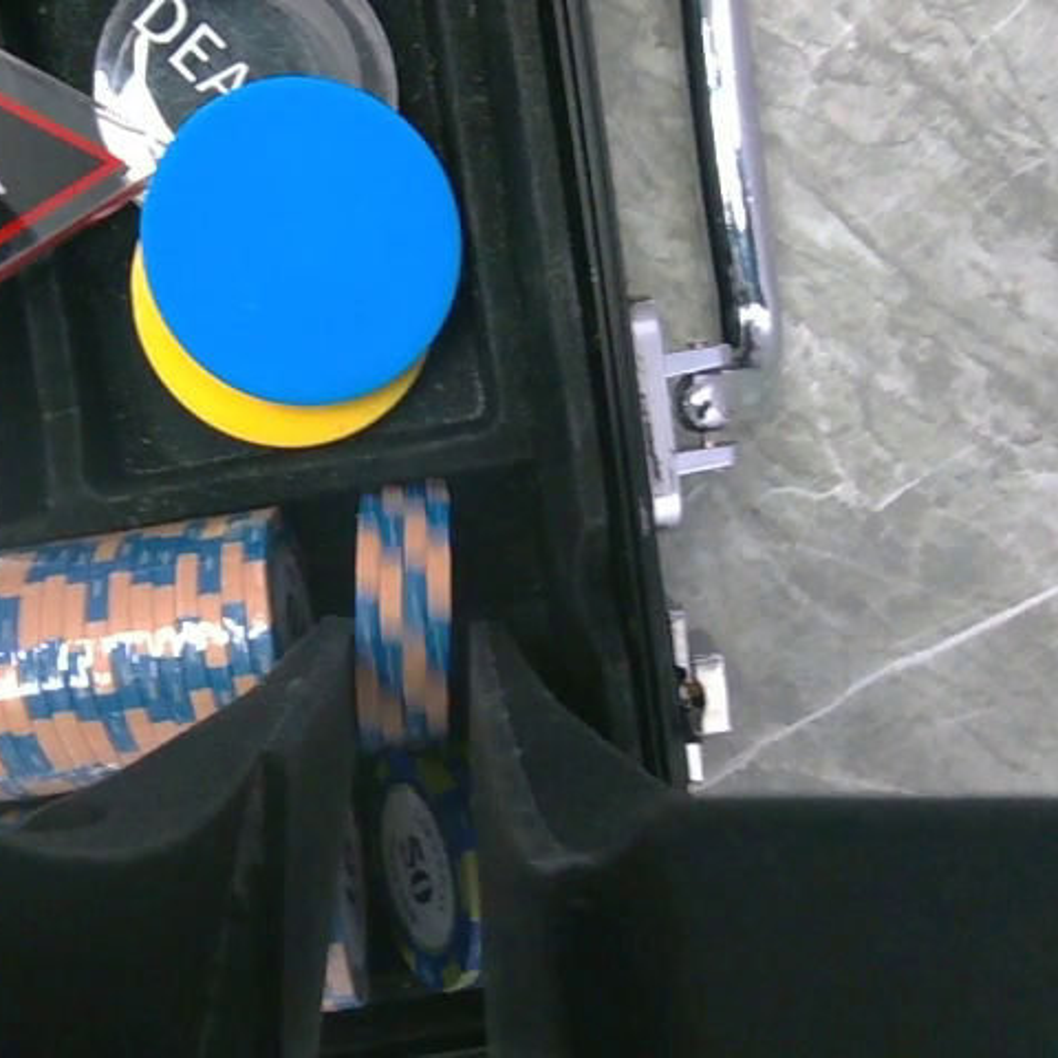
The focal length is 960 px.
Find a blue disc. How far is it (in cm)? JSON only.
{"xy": [298, 219], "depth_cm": 14.7}
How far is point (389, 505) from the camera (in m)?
0.149
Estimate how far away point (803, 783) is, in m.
0.189
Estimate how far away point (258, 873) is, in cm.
8.9
